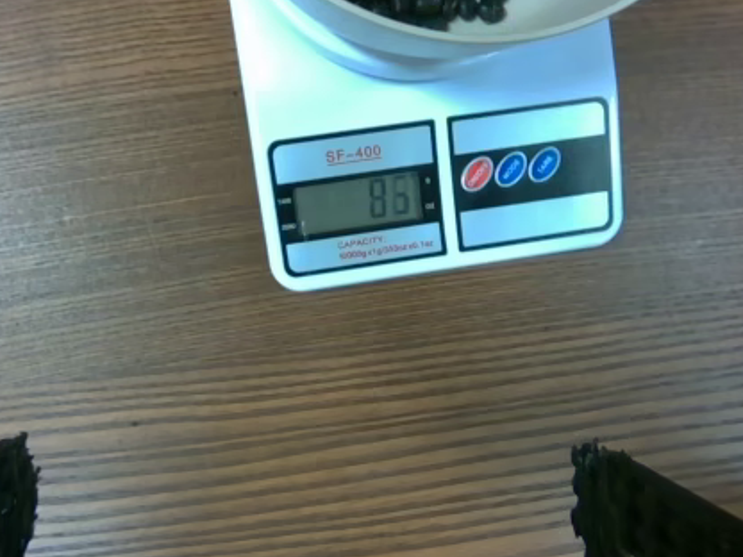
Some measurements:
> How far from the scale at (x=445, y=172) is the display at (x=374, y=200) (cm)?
roughly 3.2 centimeters
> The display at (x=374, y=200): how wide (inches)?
roughly 0.8 inches
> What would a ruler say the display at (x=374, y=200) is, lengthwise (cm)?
roughly 5.1 centimeters
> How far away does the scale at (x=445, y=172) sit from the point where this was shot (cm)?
roughly 23.8 centimeters
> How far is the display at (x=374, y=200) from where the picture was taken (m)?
roughly 0.238 meters
